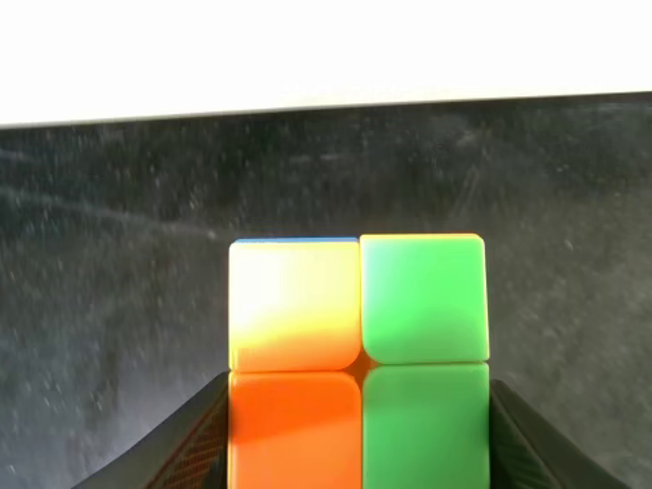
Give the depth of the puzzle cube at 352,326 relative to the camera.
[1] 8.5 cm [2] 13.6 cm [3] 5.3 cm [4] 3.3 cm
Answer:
[1] 8.5 cm
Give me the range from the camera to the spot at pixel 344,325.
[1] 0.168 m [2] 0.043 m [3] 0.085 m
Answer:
[3] 0.085 m
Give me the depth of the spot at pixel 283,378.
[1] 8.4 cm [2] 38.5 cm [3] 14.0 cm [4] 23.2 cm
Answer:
[1] 8.4 cm
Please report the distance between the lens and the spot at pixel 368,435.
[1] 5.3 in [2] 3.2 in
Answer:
[2] 3.2 in
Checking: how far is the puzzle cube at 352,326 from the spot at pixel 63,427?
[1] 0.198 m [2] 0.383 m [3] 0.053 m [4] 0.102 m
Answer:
[1] 0.198 m
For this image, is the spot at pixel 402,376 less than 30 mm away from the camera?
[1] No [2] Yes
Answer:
[1] No
